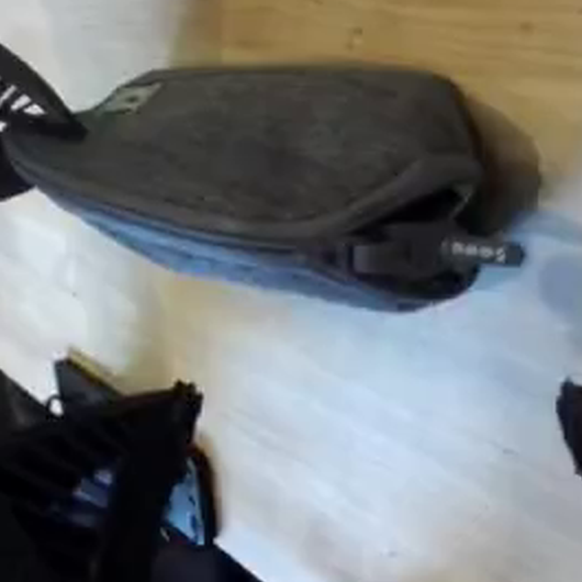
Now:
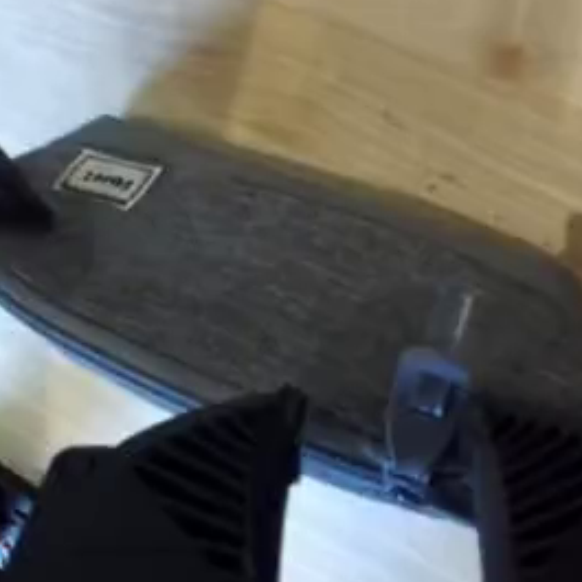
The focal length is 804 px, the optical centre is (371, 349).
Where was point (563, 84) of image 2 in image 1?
out of view
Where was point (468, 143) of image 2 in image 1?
out of view
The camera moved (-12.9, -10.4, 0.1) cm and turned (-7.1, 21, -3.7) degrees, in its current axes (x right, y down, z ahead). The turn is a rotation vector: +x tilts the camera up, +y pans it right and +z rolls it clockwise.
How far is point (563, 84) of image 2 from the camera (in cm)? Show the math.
In image 1: out of view, so can't triangulate
Depth ≈ 24.1 cm
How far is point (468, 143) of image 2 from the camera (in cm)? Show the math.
In image 1: out of view, so can't triangulate
Depth ≈ 26.1 cm
